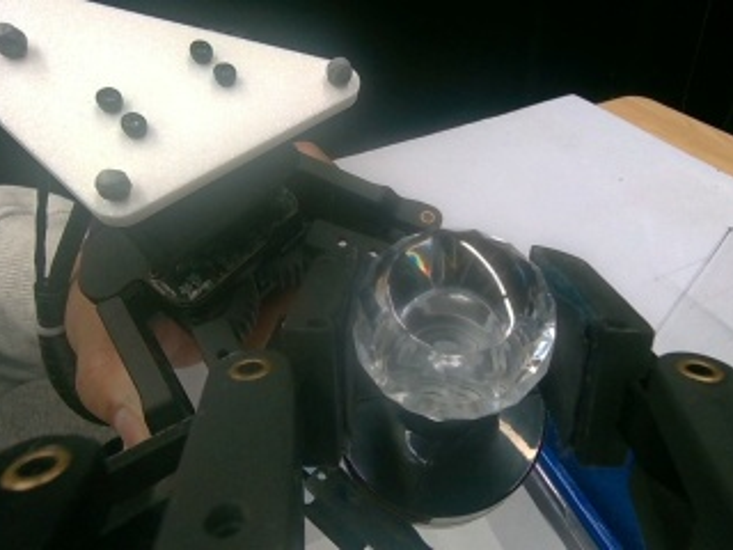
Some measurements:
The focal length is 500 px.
[request] does the spot at [170, 301] sit closer to the lens than the spot at [62, 83] does
[reply] no
[request] Find out if the spot at [576, 237] is farther than 83 cm from the camera
[reply] no
[request] The spot at [456, 46] closer than the spot at [585, 482]?
[reply] no
[request] Compute the depth of the spot at [129, 328] in camera coordinates. (Unit: cm)
[reply] The scene depth at the spot at [129, 328] is 14 cm.
[request] So how far away from us is the spot at [511, 37] in this picture (cm)?
[reply] In this image, the depth of the spot at [511, 37] is roughly 116 cm.
[request] Determine the distance from the spot at [129, 328] to the spot at [456, 46]. (Unit: cm)
[reply] The 3D distance between the spot at [129, 328] and the spot at [456, 46] comes to 114 cm.
[request] Estimate, in the real 3D scene, the distance from the spot at [585, 482] to the spot at [576, 237]. (Unit: cm)
[reply] The distance separating the spot at [585, 482] and the spot at [576, 237] is roughly 20 cm.
